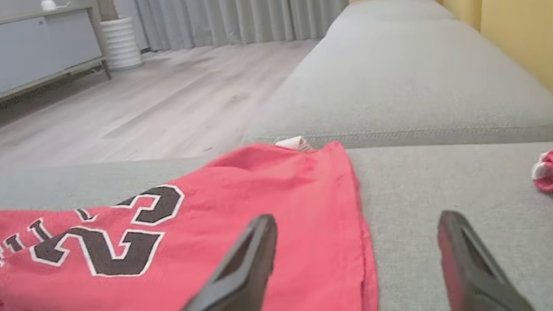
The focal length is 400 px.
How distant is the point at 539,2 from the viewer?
79.2cm

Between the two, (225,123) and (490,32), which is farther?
(225,123)

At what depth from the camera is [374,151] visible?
17.36 inches

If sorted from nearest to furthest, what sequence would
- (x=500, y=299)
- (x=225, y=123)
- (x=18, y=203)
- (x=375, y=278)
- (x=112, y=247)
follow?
(x=500, y=299), (x=375, y=278), (x=112, y=247), (x=18, y=203), (x=225, y=123)

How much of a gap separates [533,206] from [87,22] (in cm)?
320.8

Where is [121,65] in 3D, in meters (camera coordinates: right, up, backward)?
(-1.175, 0.687, -3.448)

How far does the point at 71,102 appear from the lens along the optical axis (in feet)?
8.820

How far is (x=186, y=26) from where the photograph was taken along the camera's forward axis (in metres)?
4.090

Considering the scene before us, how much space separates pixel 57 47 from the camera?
2.754m

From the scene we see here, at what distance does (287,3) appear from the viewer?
3755mm

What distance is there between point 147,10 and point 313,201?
165.80 inches

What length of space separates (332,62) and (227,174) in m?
0.648

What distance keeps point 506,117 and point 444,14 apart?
1198mm

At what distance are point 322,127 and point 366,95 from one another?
0.358 ft

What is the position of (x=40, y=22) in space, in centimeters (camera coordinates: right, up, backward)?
(-134.6, 76.2, -264.7)

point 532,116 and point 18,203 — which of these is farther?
point 532,116

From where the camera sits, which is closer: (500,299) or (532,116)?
(500,299)

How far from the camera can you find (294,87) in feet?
2.683

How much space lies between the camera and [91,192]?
452mm

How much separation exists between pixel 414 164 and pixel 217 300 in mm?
342

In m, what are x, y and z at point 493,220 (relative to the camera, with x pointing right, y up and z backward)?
(0.163, -0.048, -0.277)

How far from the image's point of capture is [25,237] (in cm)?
33.3

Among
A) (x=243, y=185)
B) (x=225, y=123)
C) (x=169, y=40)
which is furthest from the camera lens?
(x=169, y=40)
